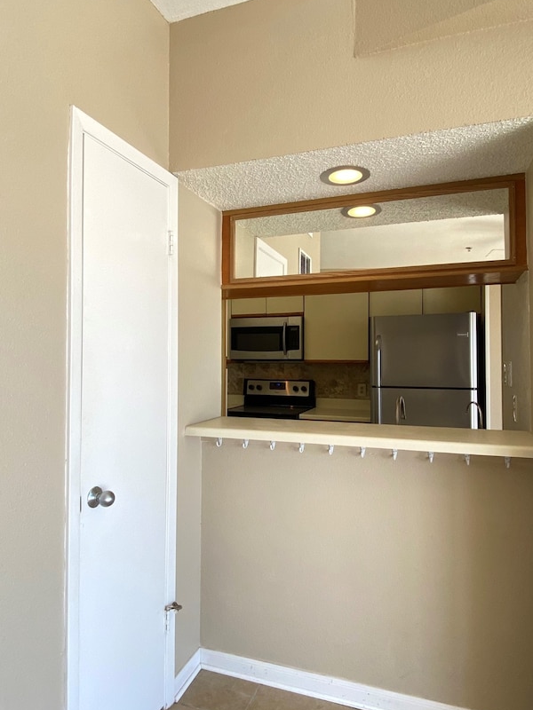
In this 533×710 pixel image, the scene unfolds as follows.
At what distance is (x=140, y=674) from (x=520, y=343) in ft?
5.94

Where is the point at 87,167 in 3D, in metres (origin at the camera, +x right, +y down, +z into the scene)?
(-0.51, -0.54, 1.28)

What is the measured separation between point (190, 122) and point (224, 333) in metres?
0.90

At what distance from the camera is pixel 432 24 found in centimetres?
131

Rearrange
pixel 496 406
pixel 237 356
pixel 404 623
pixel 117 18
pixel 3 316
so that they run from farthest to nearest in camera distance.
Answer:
1. pixel 237 356
2. pixel 496 406
3. pixel 404 623
4. pixel 117 18
5. pixel 3 316

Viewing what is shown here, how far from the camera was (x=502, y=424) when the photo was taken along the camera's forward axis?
2145mm

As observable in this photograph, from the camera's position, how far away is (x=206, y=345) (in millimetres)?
1969

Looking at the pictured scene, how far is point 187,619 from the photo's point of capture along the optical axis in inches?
72.7

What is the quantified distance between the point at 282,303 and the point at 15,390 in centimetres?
306

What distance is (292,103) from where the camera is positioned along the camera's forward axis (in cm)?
151

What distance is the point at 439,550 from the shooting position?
1.65 m

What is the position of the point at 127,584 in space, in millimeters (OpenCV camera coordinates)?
(-455, 751, 1457)

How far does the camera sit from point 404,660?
1682 millimetres

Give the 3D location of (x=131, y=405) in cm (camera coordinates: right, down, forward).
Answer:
(-45, 16, 146)

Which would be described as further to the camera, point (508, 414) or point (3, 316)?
point (508, 414)

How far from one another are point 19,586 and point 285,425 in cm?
102

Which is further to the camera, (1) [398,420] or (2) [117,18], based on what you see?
(1) [398,420]

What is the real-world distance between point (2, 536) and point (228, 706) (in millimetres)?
1244

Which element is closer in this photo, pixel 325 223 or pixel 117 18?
pixel 117 18

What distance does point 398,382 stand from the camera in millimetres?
3200

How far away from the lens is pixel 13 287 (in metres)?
1.06

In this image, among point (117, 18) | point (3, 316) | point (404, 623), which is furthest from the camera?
point (404, 623)

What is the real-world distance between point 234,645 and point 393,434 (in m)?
1.17
